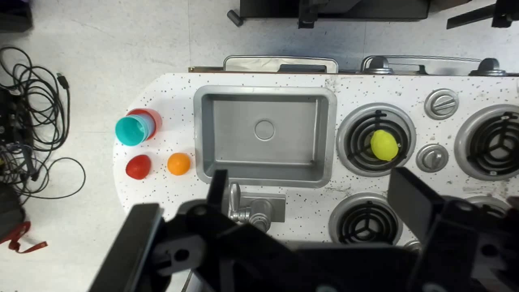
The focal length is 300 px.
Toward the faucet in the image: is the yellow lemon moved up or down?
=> down
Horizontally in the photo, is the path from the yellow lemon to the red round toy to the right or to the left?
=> left
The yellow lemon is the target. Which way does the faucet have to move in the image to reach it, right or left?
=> right
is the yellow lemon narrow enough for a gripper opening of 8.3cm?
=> yes
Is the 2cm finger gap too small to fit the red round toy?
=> yes
